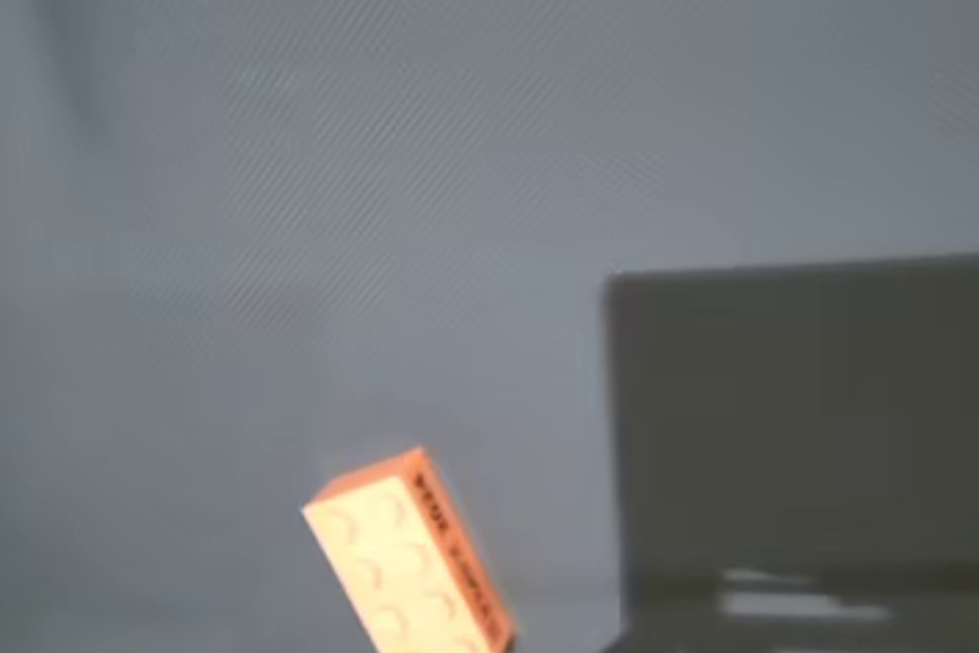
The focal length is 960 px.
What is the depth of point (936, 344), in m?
0.126
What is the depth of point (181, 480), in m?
0.166
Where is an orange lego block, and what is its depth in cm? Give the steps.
Position in the image: (394, 538)
Edge pixels: (355, 603), (471, 545)
Apparent size = sqrt((471 - 355)^2 + (603 - 545)^2) = 130 px
Physical size: about 2.1 cm
Depth = focal length * physical size / apparent size = 960 * 2.1 / 130 = 15.5 cm
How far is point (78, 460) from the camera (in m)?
0.170
